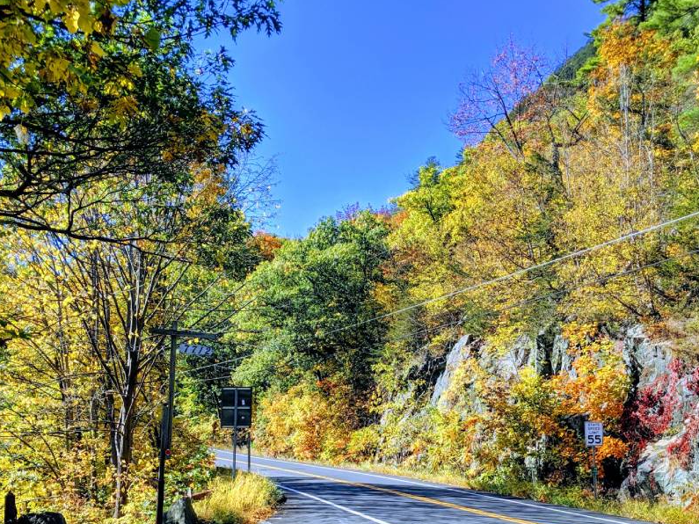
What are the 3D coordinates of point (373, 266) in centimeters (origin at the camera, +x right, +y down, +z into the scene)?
(141, 29, 3621)

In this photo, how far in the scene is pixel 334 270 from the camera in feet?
113

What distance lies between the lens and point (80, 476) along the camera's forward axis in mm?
13682

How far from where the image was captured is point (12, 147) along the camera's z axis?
5656mm

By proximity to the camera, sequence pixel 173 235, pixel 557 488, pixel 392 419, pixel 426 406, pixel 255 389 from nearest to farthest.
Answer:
pixel 173 235, pixel 557 488, pixel 426 406, pixel 392 419, pixel 255 389

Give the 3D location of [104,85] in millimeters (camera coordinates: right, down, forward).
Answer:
(-2046, -1469, 4951)

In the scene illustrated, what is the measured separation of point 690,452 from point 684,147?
11.1m

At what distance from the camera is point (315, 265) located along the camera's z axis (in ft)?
111

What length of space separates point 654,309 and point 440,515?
1085cm

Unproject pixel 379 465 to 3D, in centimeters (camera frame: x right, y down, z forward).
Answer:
(141, 971, 2874)

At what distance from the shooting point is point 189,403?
997 inches

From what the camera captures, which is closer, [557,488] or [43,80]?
[43,80]

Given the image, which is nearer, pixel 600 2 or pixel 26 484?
pixel 26 484

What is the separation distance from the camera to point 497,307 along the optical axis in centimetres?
2532

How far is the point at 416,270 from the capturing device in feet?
109

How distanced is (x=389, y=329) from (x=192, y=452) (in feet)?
66.5

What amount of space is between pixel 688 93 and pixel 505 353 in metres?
12.6

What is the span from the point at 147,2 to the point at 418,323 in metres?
27.9

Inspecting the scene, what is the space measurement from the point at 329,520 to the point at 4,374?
7825mm

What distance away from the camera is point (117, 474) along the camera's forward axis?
12.7 m

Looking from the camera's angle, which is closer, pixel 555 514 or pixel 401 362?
pixel 555 514

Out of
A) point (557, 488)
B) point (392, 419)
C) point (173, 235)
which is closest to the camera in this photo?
point (173, 235)

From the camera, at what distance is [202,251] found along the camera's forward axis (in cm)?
945
